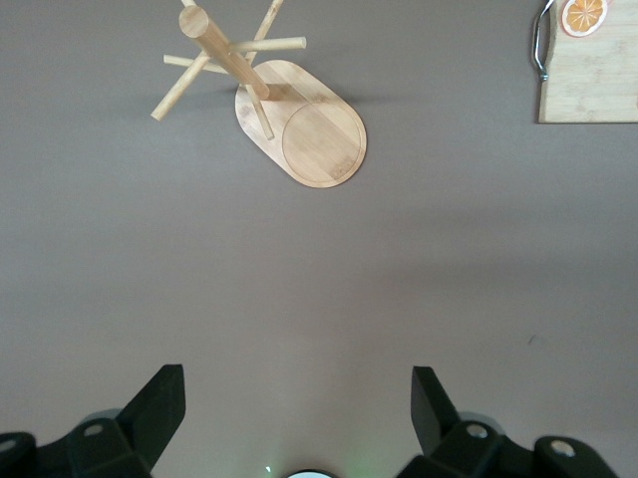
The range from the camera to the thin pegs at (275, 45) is 35.5cm.
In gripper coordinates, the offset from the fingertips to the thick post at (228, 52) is 8.1cm to the left, 22.9cm up and 23.1cm forward.
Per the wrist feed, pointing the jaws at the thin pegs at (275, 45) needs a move up.
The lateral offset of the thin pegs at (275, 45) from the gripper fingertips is 3.3cm to the left.
